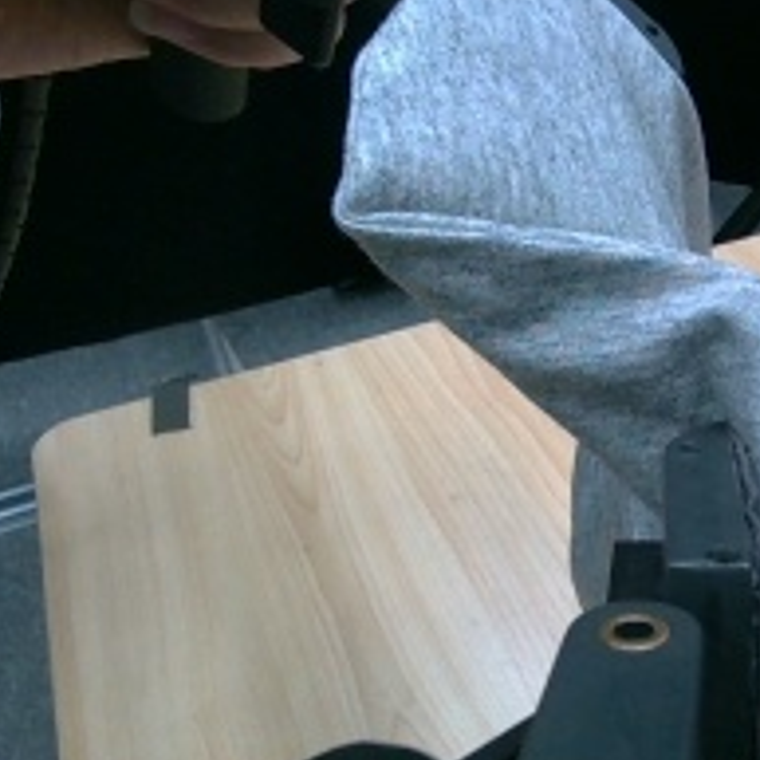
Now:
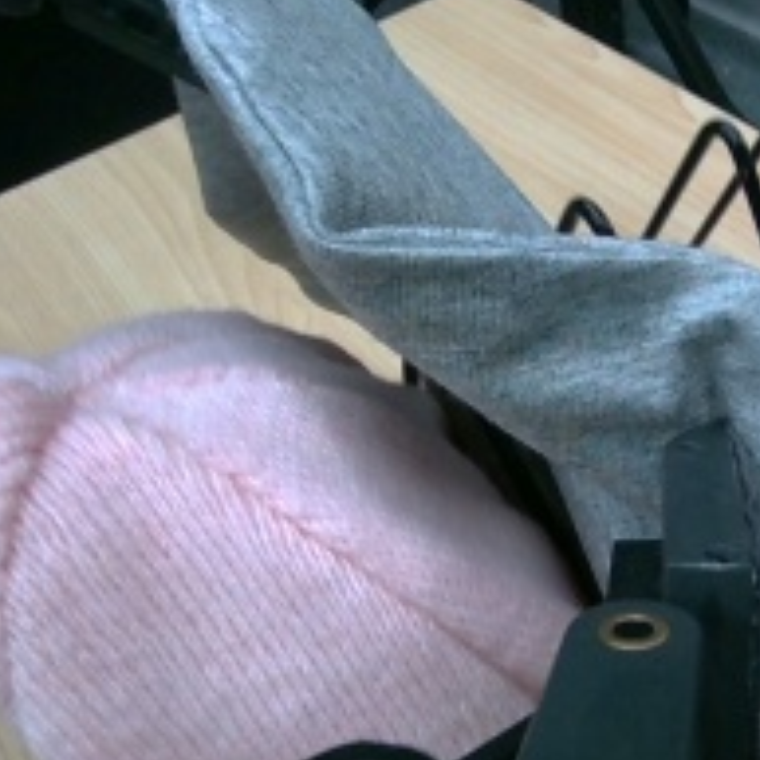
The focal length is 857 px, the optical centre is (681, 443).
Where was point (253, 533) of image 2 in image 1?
out of view
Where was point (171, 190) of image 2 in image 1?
hidden
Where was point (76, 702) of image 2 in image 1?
out of view
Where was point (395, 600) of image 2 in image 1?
out of view
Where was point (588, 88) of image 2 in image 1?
out of view
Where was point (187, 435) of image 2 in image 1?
out of view
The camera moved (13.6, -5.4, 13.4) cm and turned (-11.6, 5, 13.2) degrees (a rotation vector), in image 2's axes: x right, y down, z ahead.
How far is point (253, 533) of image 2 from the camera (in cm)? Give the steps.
In image 1: out of view, so can't triangulate
Estimated depth: about 9.7 cm
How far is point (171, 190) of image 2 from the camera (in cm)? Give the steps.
In image 1: hidden, so can't triangulate
Estimated depth: about 43.0 cm
